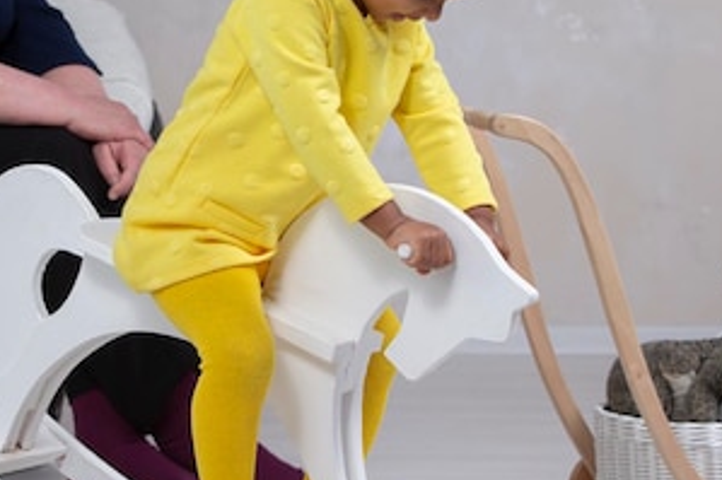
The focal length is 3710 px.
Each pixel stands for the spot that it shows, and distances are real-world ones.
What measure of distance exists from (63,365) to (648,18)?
297 cm

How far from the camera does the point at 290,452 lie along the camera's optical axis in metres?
5.20

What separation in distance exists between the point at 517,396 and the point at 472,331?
9.06 ft

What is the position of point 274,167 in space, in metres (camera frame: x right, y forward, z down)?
(-0.08, 3.51, -0.07)

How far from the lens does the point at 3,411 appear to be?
395cm

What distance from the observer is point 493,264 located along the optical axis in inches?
127

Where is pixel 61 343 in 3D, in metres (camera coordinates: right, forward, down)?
(-0.31, 3.82, 0.11)

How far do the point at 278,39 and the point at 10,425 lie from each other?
0.72m

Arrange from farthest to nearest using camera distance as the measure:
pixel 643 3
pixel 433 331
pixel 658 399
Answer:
pixel 643 3 > pixel 658 399 > pixel 433 331

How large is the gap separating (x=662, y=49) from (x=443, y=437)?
1.48 metres

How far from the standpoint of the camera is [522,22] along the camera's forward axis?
6.66 metres

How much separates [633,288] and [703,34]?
0.48 m

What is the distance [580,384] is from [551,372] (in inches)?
75.8

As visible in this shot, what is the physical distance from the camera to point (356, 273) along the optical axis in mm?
3428

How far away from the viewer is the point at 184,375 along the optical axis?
14.7 feet

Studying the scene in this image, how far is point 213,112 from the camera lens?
355cm

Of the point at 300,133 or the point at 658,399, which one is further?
the point at 658,399

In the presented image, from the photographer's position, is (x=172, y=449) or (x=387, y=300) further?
(x=172, y=449)

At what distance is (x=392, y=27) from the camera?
3.60 meters

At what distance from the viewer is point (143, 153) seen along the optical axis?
182 inches

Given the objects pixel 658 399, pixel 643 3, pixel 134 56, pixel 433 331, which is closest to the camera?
pixel 433 331

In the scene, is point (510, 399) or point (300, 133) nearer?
point (300, 133)

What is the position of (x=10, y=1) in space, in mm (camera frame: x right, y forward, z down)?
(-477, 5031, -325)
